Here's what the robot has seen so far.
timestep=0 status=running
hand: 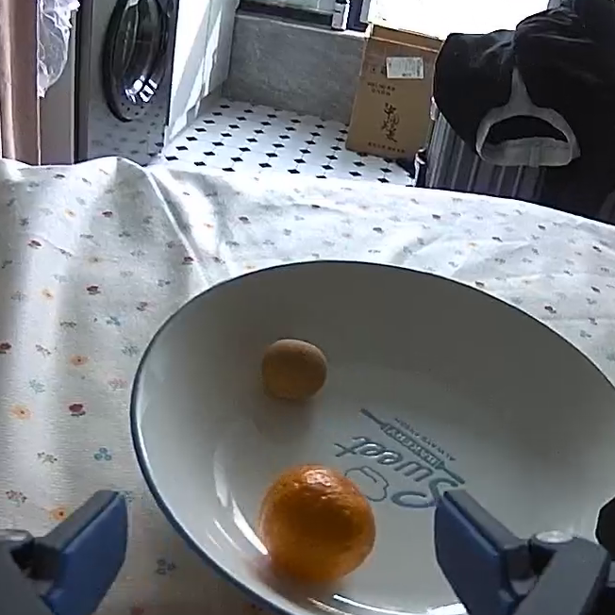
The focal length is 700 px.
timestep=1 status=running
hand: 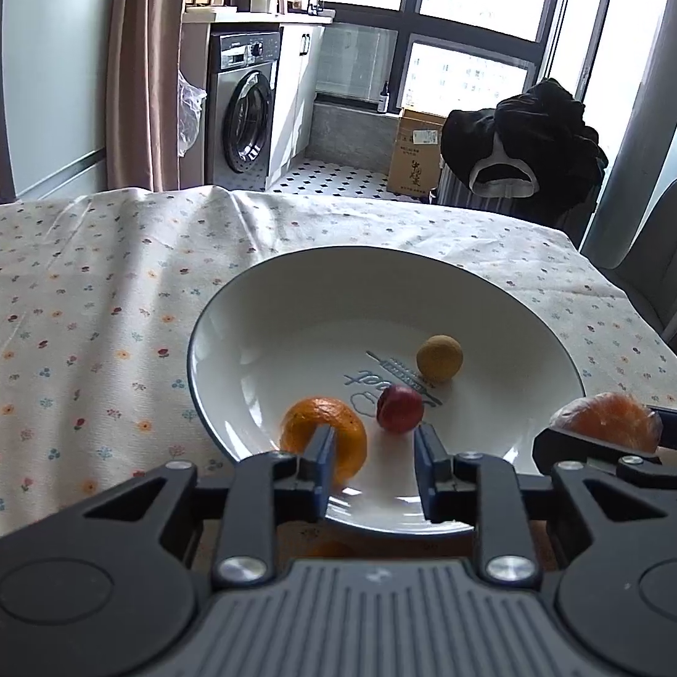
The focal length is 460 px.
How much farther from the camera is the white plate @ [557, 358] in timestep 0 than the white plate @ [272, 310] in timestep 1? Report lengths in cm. 4.7 cm
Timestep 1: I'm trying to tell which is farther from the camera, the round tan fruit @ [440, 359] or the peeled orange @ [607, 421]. the round tan fruit
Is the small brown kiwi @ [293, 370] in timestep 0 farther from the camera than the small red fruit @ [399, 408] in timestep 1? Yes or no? yes
